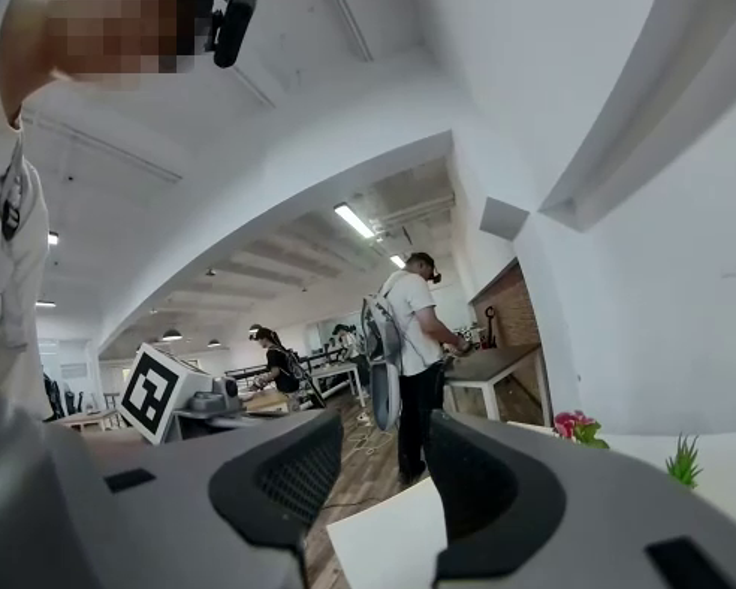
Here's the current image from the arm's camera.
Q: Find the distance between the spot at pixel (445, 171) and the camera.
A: Estimated at 9.4ft.
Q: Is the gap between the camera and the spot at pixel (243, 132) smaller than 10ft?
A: Yes
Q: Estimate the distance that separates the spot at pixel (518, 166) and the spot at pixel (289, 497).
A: Around 4.0ft.
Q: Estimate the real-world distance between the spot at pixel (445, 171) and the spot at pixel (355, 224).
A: Straight line: 5.0ft.
